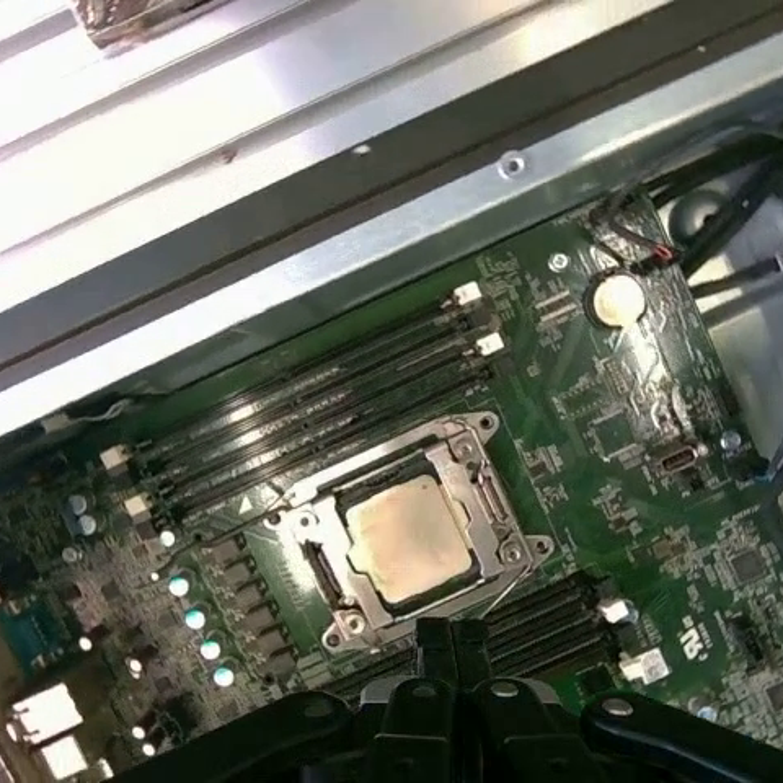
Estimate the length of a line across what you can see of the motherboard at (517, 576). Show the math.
True size ~ 28.5 cm
Edges: (81, 746), (756, 483)
Size in pixels = sqrt((756 - 81)**2 + (746 - 483)**2) = 724 px
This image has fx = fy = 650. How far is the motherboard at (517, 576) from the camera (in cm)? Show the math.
Distance = focal length * true size / size in pixels = 650 * 28.5 / 724 = 25.6 cm
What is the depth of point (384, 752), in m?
0.09
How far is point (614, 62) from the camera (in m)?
0.11
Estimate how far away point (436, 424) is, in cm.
25.8
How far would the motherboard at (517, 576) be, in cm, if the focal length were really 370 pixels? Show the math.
Distance = focal length * true size / size in pixels = 370 * 28.5 / 724 = 14.6 cm
